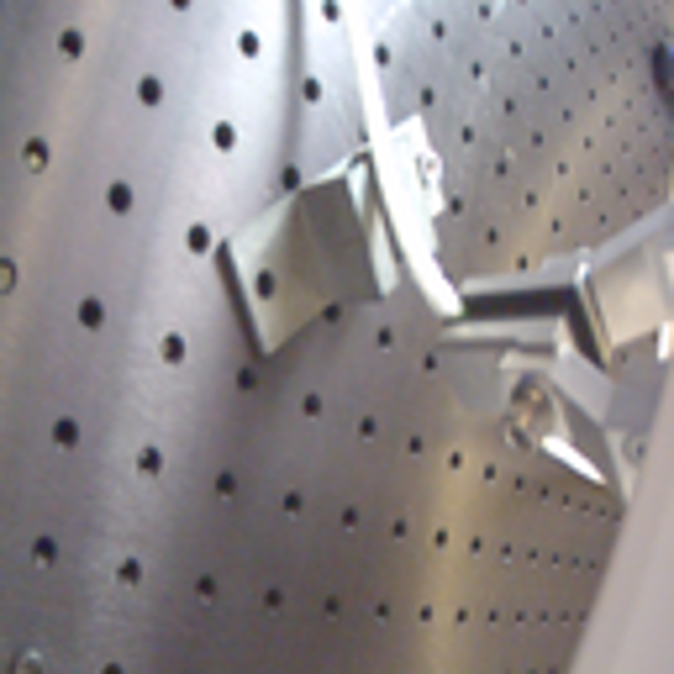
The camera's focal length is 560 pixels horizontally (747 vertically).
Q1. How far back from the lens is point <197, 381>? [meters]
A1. approximately 0.156 m

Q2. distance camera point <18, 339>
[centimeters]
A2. approximately 12.5 cm

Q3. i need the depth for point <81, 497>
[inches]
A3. approximately 5.4 in

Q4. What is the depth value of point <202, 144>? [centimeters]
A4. approximately 15.4 cm

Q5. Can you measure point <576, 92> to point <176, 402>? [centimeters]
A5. approximately 25.0 cm

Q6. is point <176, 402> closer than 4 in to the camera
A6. no

